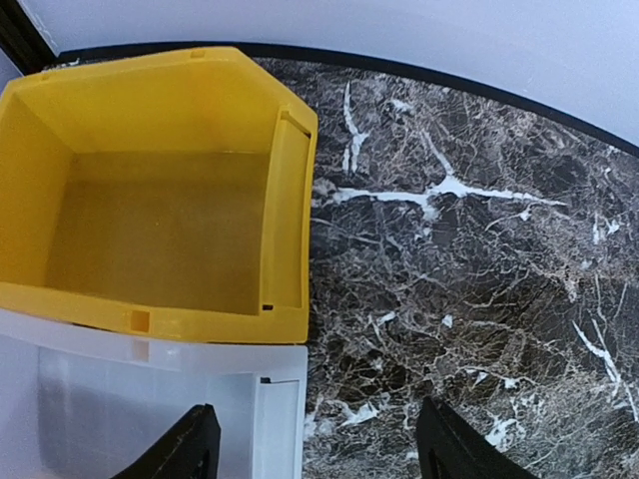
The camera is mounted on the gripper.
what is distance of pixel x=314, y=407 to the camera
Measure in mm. Estimated at 168 millimeters.
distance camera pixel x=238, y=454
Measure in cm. Roughly 15.9 centimeters.
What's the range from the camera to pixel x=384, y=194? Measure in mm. Maybe 202 millimeters.
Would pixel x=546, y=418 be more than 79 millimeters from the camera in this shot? yes
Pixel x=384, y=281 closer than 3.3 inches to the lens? no
